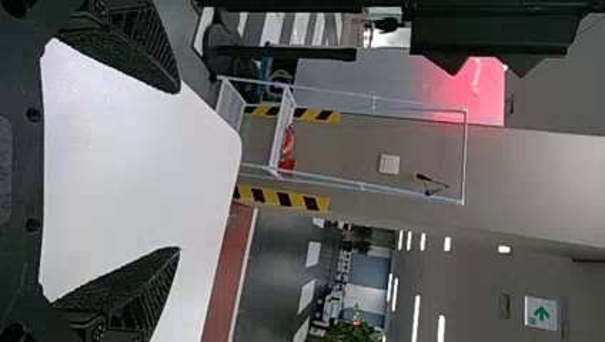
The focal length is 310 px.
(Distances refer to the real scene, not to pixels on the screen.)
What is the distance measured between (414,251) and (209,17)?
29.663 ft

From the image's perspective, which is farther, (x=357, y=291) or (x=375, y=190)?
(x=357, y=291)

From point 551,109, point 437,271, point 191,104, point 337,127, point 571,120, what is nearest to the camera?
point 191,104

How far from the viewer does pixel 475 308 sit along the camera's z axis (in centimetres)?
421.8

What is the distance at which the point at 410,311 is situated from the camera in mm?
8649

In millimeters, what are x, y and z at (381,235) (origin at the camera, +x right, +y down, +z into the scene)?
(3637, 3049, 14207)

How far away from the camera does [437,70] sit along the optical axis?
7.231 feet

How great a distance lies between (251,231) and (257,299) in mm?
1008

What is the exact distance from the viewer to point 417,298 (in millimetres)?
8005

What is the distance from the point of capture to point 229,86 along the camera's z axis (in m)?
2.028

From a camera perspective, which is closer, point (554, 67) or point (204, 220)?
point (204, 220)

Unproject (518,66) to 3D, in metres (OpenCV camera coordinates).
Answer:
(1.127, -0.541, 1.595)

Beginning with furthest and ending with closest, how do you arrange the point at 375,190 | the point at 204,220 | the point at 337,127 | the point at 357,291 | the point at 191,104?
the point at 357,291, the point at 337,127, the point at 375,190, the point at 204,220, the point at 191,104

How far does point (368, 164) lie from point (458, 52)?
2.763 feet

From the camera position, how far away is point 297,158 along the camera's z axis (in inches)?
85.58

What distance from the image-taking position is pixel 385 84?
2.251 meters

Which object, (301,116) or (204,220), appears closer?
(204,220)

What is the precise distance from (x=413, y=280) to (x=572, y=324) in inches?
278.12

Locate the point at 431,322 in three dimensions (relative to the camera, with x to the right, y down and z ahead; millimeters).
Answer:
(2685, 3193, 6380)

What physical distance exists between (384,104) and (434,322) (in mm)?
5716

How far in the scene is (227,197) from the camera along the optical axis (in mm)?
531

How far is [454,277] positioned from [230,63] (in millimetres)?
5206

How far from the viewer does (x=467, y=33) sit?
1.499 meters
